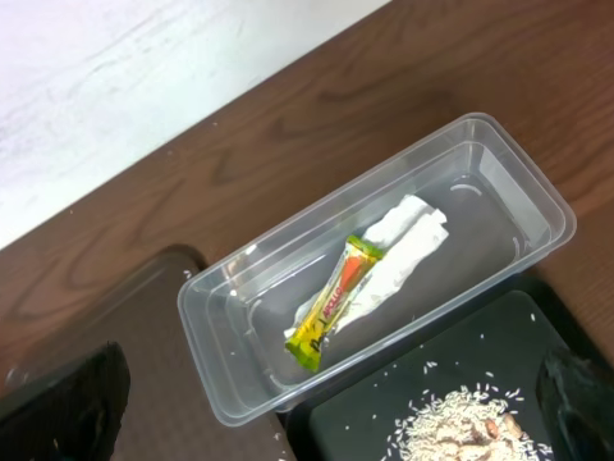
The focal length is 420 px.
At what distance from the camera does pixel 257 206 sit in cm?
50.2

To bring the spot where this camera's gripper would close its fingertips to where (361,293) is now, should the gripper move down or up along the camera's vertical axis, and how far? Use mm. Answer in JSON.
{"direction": "down", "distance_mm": 28}

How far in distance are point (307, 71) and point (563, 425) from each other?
522 millimetres

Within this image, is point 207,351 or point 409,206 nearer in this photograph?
point 207,351

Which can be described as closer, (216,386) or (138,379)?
(216,386)

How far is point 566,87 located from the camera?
1.407ft

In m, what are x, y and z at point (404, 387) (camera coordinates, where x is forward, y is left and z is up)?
(0.394, -0.094, -0.150)

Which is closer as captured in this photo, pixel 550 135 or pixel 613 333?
pixel 613 333

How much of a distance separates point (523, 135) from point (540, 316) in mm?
190

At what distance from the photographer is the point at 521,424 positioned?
0.353m

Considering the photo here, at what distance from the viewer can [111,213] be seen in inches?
22.41

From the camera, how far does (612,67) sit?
420 millimetres

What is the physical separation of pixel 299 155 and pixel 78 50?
0.822ft

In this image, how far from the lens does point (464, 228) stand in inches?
16.28

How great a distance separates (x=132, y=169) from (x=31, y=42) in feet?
0.679

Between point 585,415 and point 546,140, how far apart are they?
41.7 centimetres

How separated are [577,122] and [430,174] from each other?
0.546 feet

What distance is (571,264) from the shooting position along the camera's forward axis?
14.87 inches

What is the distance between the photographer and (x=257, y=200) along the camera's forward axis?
0.505m

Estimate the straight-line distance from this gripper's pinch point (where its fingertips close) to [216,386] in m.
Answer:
0.283

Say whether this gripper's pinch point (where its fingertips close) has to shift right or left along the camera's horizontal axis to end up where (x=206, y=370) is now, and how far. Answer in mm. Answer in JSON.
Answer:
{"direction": "left", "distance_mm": 88}

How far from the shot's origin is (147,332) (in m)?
0.498

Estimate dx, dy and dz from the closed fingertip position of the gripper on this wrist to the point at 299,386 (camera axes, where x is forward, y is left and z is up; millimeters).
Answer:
(260, 10, -98)

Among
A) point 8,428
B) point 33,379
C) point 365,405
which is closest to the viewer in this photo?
point 8,428

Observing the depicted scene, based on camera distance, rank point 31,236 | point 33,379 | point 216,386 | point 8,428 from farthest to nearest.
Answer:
point 31,236 → point 33,379 → point 216,386 → point 8,428

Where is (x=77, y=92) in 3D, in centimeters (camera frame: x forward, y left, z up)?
(45.7, 24.8, 14.9)

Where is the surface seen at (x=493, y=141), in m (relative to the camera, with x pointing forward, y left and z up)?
(0.348, -0.160, 0.076)
